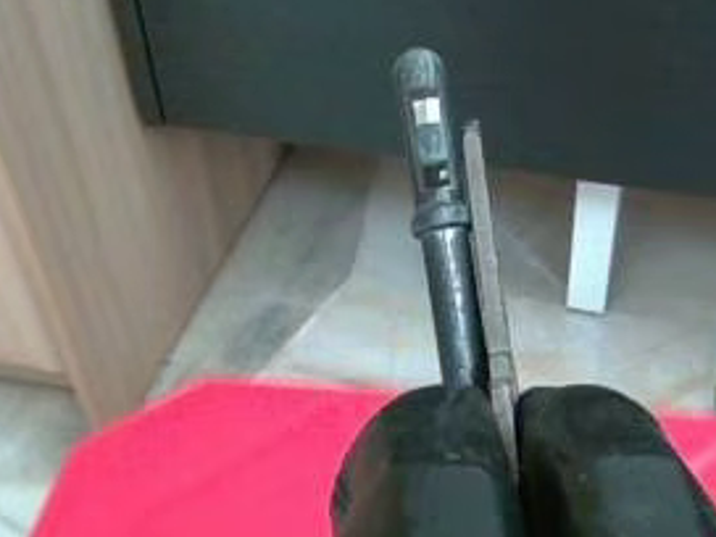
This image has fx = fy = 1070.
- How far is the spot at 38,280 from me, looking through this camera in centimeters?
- Approximately 77.8 cm.
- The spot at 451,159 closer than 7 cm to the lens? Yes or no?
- No.
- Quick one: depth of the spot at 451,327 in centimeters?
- Approximately 10.4 cm.
